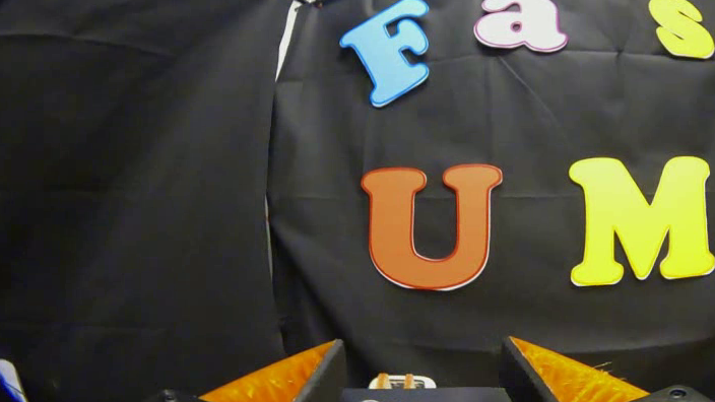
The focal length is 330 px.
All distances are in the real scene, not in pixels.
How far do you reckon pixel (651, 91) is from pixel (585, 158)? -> 0.266 metres
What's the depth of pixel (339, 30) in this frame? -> 0.846 metres
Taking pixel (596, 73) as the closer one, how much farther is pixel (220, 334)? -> 0.157 metres
